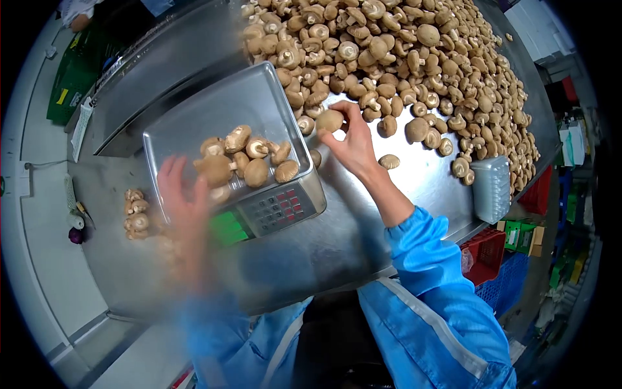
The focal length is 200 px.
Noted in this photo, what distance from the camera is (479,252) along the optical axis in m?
1.183

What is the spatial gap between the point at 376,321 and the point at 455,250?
0.183 meters

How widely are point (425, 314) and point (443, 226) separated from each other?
0.151 m

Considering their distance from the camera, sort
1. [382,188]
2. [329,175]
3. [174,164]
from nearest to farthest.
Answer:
[174,164], [382,188], [329,175]

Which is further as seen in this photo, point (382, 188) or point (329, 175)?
point (329, 175)

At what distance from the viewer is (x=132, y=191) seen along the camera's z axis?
43.5 centimetres

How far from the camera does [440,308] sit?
0.182 meters

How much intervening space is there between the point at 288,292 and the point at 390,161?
0.434 meters

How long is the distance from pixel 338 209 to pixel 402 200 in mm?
181

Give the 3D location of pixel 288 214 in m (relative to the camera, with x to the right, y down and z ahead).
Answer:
(-0.032, 0.051, 0.422)

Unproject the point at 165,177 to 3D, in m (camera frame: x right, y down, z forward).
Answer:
(-0.209, -0.020, 0.248)

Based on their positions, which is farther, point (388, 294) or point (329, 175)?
point (329, 175)

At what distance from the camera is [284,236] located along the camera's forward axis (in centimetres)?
46.5

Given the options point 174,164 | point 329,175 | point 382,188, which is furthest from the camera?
point 329,175

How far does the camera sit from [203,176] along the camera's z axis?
0.899 feet

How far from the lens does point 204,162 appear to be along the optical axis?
28.1 centimetres

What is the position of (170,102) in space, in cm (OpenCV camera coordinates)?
(-29.4, -19.3, 33.5)

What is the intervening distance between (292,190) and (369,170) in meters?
0.157

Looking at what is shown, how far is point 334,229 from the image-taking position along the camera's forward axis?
0.463 metres

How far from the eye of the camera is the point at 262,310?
534 mm

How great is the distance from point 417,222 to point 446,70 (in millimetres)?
393

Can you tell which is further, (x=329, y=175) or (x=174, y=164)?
(x=329, y=175)

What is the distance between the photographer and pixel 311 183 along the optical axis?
1.312ft
